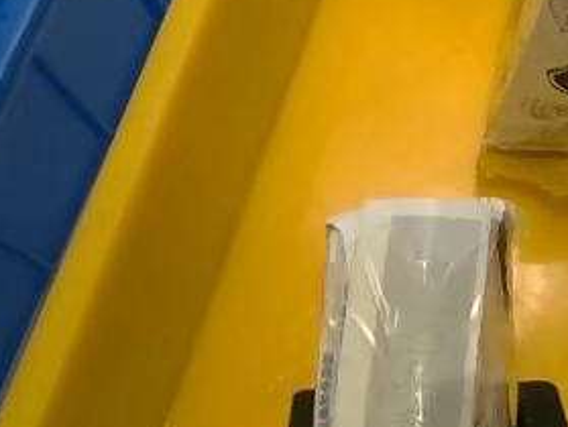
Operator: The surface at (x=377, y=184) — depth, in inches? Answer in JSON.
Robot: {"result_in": 10.0}
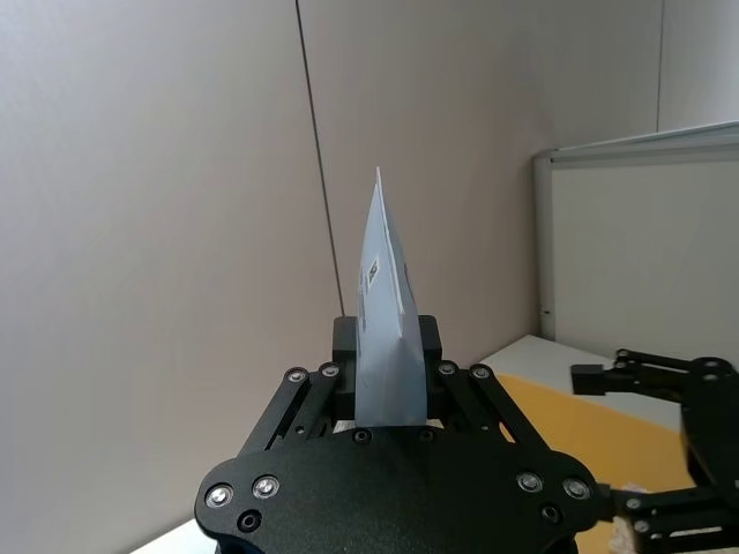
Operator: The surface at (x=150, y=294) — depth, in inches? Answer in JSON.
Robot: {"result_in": 18.2}
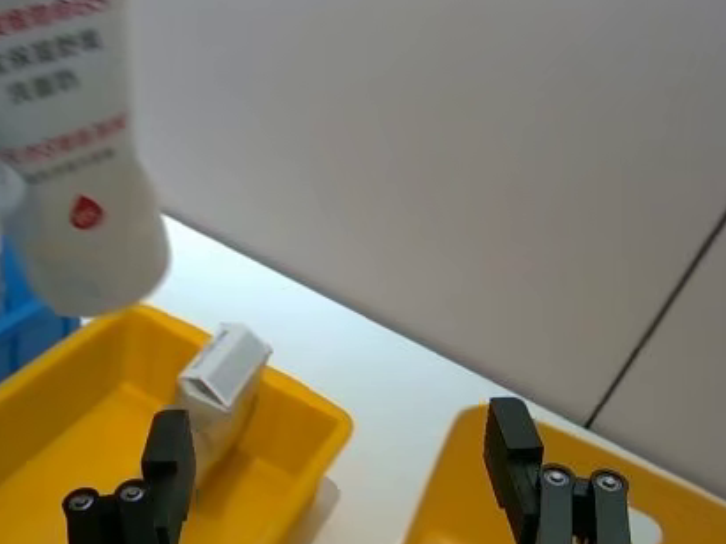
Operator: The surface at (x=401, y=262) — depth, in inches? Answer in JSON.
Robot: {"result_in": 24.0}
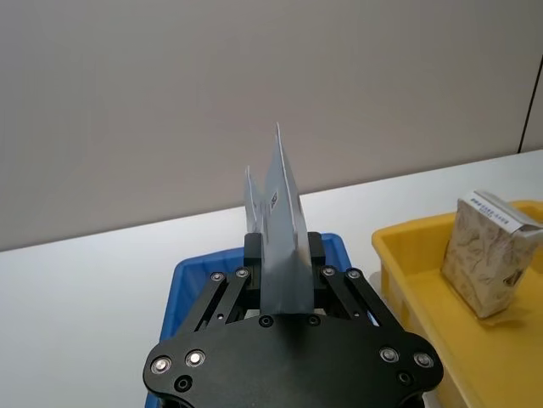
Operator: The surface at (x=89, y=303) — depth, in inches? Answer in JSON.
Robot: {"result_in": 16.8}
